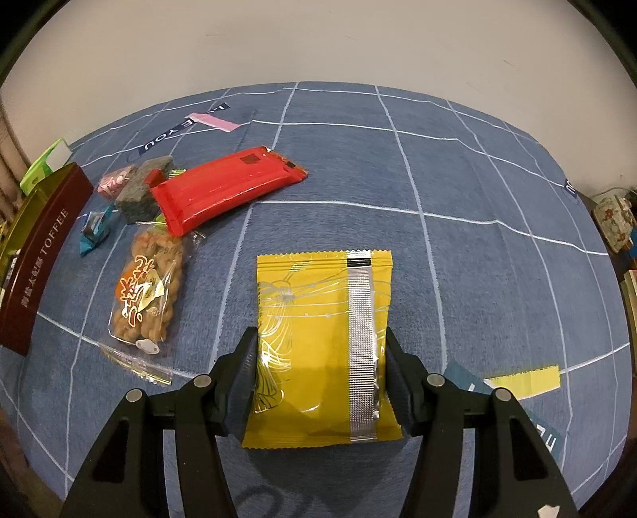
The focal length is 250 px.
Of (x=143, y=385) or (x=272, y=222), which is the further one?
(x=272, y=222)

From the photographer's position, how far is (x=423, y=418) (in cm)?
6.0

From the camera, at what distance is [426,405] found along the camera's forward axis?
6.5cm

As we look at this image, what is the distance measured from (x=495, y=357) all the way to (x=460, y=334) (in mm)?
30

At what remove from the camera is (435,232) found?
6.21 inches

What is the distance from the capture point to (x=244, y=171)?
0.547ft

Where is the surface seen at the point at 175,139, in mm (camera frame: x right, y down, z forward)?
(-174, -161, 233)

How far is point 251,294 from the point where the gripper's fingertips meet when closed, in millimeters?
45

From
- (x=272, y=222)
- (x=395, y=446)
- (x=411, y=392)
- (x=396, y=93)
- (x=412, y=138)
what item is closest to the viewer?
(x=411, y=392)

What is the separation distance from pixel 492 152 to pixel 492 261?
0.187m

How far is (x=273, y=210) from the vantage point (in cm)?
16.7

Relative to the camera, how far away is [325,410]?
0.092 metres

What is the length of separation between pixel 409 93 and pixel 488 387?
1.326ft

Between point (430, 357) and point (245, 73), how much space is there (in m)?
0.457

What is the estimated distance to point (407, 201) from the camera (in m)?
0.172

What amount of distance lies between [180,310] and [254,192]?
3.69 inches

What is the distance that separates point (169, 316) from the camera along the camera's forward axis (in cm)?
12.0

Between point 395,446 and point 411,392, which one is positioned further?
point 395,446

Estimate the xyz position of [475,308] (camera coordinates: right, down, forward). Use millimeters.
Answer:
(99, 23, 129)

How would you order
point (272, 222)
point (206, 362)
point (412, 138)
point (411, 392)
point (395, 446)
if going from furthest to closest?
point (412, 138)
point (272, 222)
point (206, 362)
point (395, 446)
point (411, 392)

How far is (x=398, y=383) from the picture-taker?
0.080 meters

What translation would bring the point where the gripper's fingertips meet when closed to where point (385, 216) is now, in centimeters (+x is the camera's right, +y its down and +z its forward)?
(4.6, -7.4, 3.5)

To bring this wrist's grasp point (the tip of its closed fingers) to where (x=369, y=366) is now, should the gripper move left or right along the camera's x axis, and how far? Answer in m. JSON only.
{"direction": "right", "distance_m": 0.021}

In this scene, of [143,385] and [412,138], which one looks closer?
[143,385]

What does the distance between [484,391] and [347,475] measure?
88 millimetres

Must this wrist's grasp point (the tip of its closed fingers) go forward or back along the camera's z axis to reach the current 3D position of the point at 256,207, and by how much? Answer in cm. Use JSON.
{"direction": "forward", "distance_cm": 4.0}

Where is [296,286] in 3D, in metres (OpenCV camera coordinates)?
(-0.010, 0.008, 0.117)
